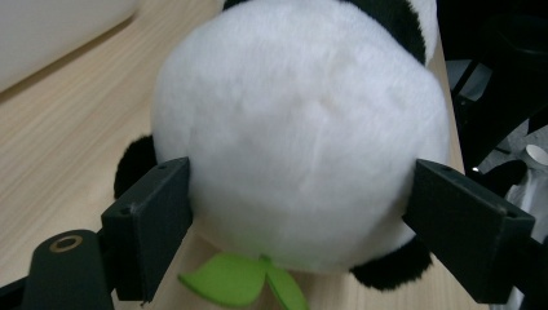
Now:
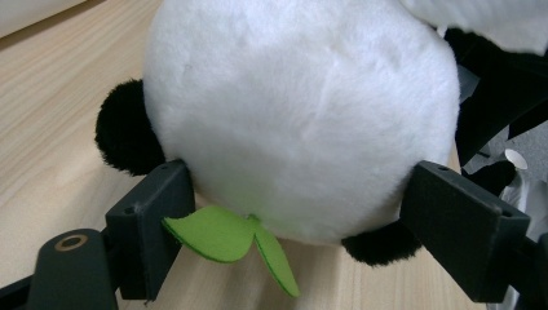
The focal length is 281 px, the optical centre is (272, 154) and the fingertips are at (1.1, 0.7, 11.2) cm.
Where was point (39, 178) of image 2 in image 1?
[75, 196]
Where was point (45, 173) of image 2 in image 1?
[80, 191]
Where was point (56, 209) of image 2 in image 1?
[89, 224]
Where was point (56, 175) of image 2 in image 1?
[88, 192]
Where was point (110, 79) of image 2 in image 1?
[131, 102]
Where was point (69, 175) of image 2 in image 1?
[99, 192]
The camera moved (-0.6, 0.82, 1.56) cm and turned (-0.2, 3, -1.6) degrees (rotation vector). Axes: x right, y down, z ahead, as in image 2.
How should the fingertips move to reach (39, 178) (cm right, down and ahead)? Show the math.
Same point in image 1: (75, 196)
Lens distortion: small
Corrected for the turn = (75, 196) rotated by (0.2, -3, 1.6) degrees = (51, 191)
Disparity in y = 191 - 178 = 13 px
Pixels from centre = 191 - 154 = 37 px
Depth = (focal length × move down - pixels from centre × move ahead) / disparity = (281 × 0.82 - 37 × 1.56) / 13 = (230.42 - 57.72) / 13 = 172.7 / 13 = 13.3 cm
Right of the camera ≈ -11.2 cm
Down from the camera ≈ 1.2 cm
From the fingertips = (right, down, depth) - fingertips = (-11.2, 1.2, 13.3) - (1.1, 0.7, 11.2) = (-12.3, 0.5, 2.1) cm
Between the fingers? no
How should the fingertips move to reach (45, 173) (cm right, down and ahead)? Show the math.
Same point in image 1: (80, 191)
Lens distortion: small
Corrected for the turn = (80, 191) rotated by (0.2, -3, 1.6) degrees = (57, 186)
Disparity in y = 186 - 173 = 13 px
Pixels from centre = 186 - 154 = 32 px
Depth = (focal length × move down - pixels from centre × move ahead) / disparity = (281 × 0.82 - 32 × 1.56) / 13 = (230.42 - 49.92) / 13 = 180.5 / 13 = 13.9 cm
Right of the camera ≈ -11.4 cm
Down from the camera ≈ 1.0 cm
From the fingertips = (right, down, depth) - fingertips = (-11.4, 1.0, 13.9) - (1.1, 0.7, 11.2) = (-12.5, 0.3, 2.7) cm
Between the fingers? no
